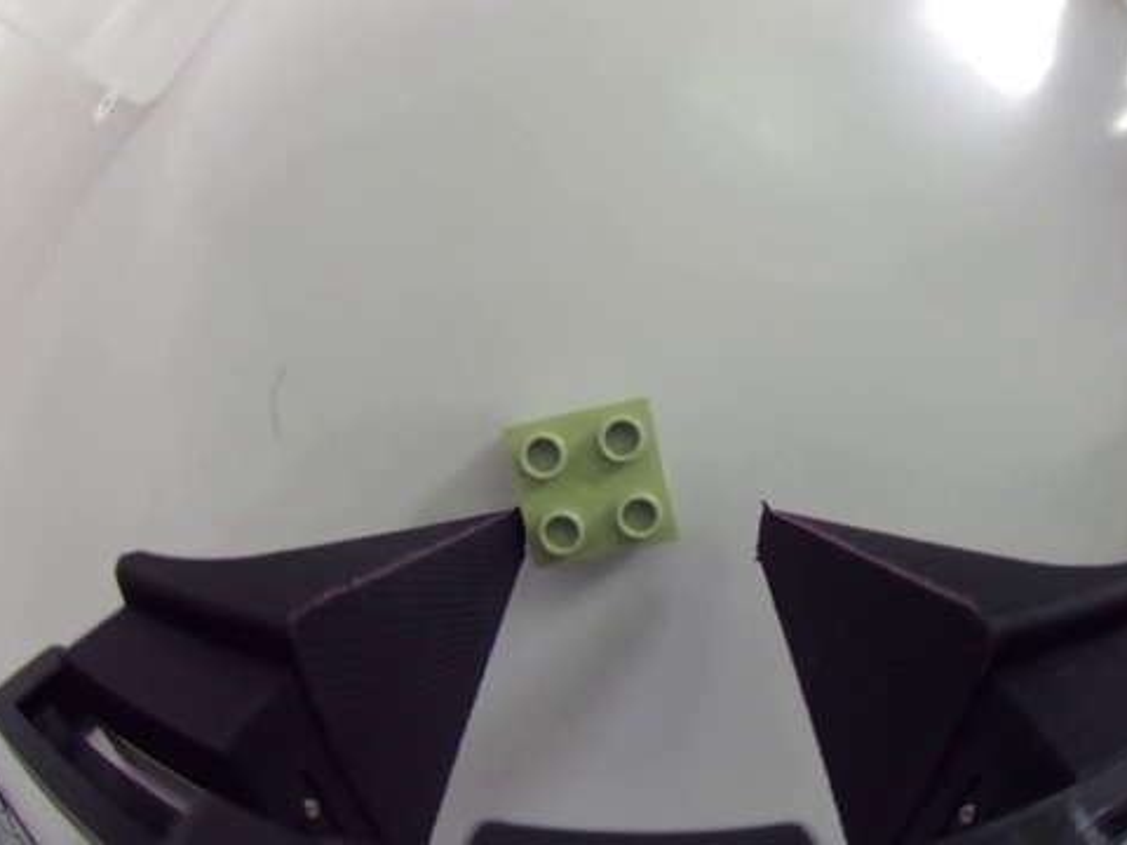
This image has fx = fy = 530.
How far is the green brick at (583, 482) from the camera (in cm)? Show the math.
Real size ≈ 3.2 cm
Edges: (518, 497), (663, 466)
Apparent size = sqrt((663 - 518)^2 + (497 - 466)^2) = 148 px
Distance from the camera = focal length * real size / apparent size = 530 * 3.2 / 148 = 11.5 cm
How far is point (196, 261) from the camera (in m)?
0.12
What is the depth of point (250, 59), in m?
0.12
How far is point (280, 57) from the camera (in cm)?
12.5
